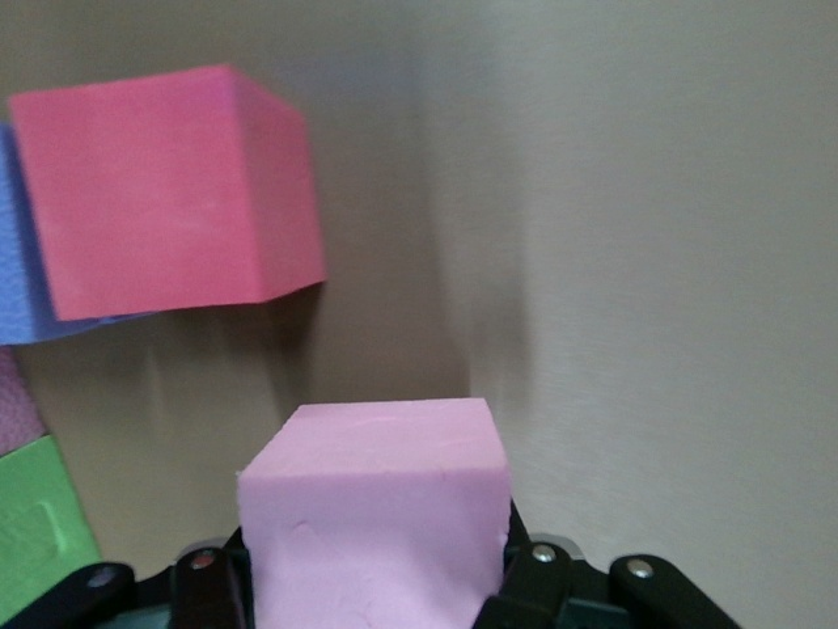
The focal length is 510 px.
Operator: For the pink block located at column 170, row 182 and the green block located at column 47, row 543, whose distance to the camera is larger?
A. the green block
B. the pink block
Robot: A
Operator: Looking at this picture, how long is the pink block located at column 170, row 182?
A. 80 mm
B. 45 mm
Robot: A
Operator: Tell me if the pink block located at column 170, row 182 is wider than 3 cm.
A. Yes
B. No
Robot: A
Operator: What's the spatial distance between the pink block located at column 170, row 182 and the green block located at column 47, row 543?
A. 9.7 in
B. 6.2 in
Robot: B
